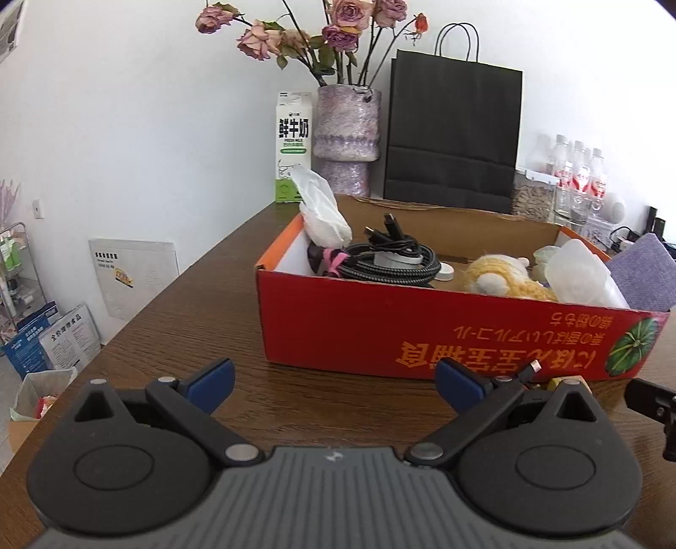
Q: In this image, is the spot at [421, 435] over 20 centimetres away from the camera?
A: no
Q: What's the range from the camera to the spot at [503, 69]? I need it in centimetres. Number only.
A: 43.5
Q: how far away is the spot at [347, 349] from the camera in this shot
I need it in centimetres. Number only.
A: 19.1
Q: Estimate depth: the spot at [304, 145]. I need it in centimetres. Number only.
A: 58.4
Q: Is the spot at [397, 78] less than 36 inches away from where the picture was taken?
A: yes
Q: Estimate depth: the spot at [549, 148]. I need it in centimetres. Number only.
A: 57.2
